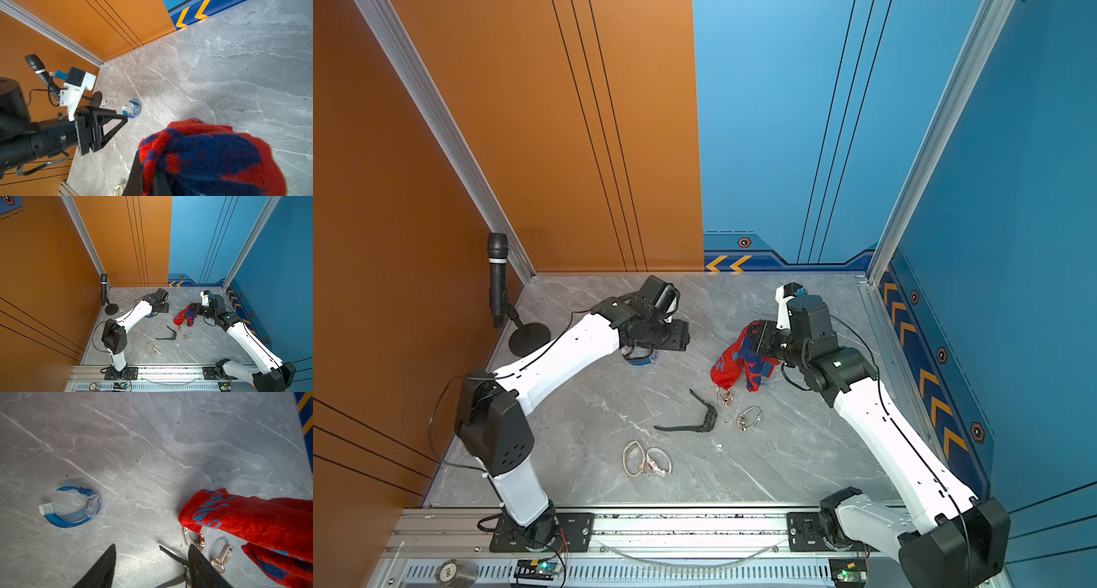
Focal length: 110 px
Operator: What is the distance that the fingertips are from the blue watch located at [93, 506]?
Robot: Close to 0.162m.
